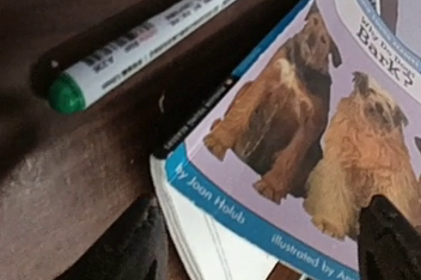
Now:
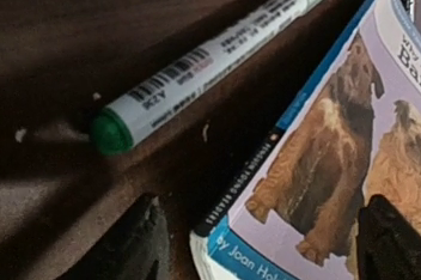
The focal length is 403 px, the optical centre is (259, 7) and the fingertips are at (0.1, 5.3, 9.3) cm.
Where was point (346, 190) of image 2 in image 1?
[303, 142]
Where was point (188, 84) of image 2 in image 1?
[134, 51]
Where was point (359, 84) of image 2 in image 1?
[316, 52]
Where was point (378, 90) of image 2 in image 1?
[335, 60]
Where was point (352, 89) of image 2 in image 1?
[309, 55]
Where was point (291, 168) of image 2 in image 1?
[248, 115]
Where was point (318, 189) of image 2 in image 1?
[275, 138]
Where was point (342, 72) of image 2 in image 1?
[299, 38]
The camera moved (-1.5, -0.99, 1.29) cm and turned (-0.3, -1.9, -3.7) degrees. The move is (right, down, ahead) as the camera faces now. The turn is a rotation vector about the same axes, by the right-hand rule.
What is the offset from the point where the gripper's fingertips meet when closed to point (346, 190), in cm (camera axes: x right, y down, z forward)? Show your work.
In image 1: (303, 142)
Lens distortion: too large to triangulate
Depth ≈ 14.0 cm
Right of the camera ≈ 3.3 cm
Down from the camera ≈ 7.0 cm
From the fingertips = (right, down, depth) - fingertips = (3.3, 7.0, 14.0) - (0.1, 5.3, 9.3) = (3.2, 1.7, 4.7) cm
Is that point where the fingertips would close? no
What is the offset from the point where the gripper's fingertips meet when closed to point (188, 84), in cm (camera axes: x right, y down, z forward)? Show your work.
In image 1: (134, 51)
Lens distortion: small
With the camera's turn undone = (134, 51) rotated by (0.3, 1.9, 3.7) degrees = (146, 41)
Disparity in y = 41 - 84 = -43 px
Pixels from centre = 41 - 7 = 34 px
Depth = (focal length * move down - pixels from centre * move ahead) / disparity = (403 * (-0.99) - 34 * 1.29) / (-43) = (-398.97 - 43.86) / (-43) = -442.83 / (-43) = 10.3 cm
Right of the camera = (x - centre x) * depth / focal length = (188 - 259) * 10.3 / 403 = -1.8 cm
Down from the camera = (y - centre y) * depth / focal length = (84 - 7) * 10.3 / 403 = 2.0 cm
From the fingertips = (right, down, depth) - fingertips = (-1.8, 2.0, 10.3) - (0.1, 5.3, 9.3) = (-1.9, -3.3, 1.0) cm
Is that point where the fingertips would close? no
